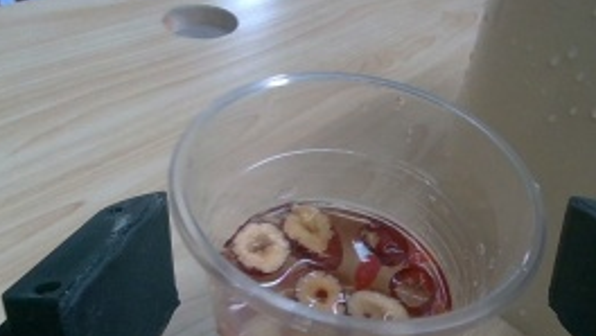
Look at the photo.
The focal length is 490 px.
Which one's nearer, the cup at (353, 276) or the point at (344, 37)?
the cup at (353, 276)
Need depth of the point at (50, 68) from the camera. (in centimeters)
28.0 centimeters
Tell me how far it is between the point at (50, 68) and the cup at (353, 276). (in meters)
0.232 meters
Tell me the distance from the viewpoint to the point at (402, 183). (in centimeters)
12.6 centimeters
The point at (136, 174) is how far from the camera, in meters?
0.223 meters
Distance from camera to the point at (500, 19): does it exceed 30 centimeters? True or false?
false
